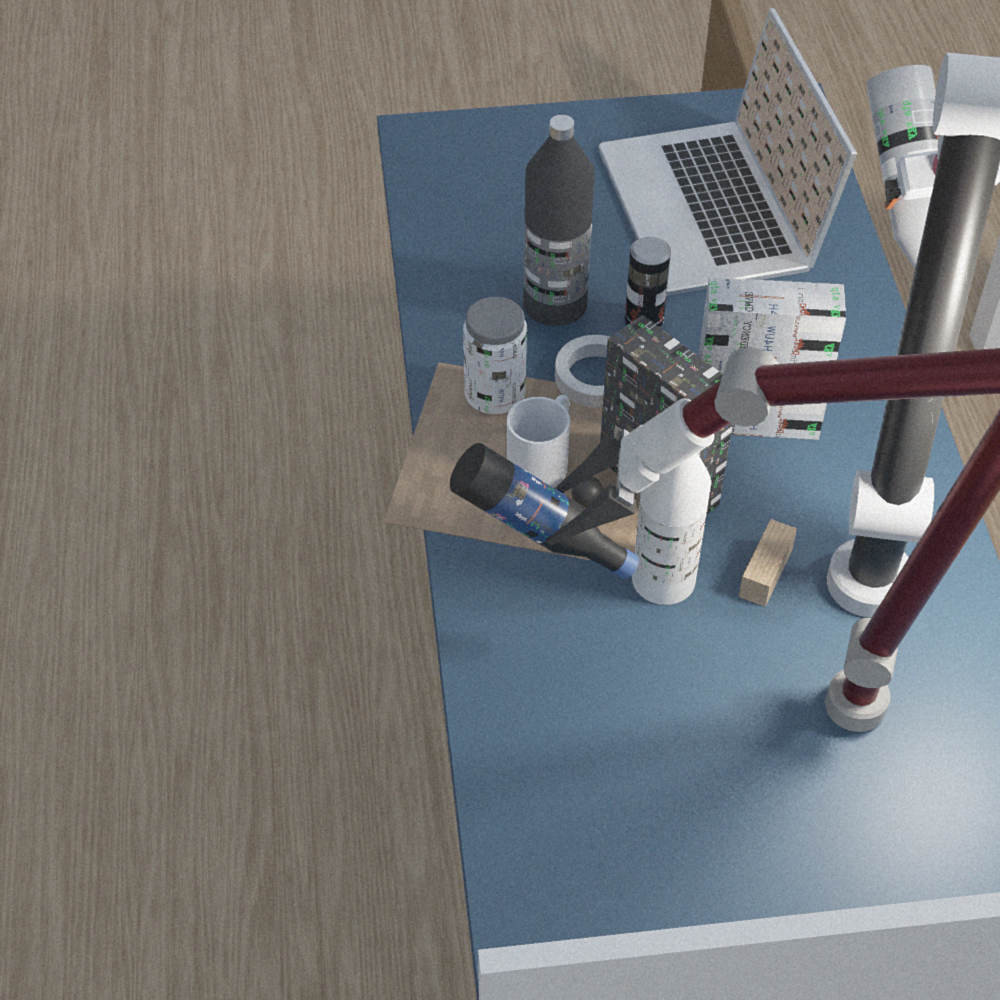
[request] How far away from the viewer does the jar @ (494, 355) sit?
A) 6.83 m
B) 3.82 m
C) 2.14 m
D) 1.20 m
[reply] C) 2.14 m
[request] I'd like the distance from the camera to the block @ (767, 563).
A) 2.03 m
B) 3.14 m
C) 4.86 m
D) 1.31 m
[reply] A) 2.03 m
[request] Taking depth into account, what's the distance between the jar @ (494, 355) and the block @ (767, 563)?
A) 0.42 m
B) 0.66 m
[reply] A) 0.42 m
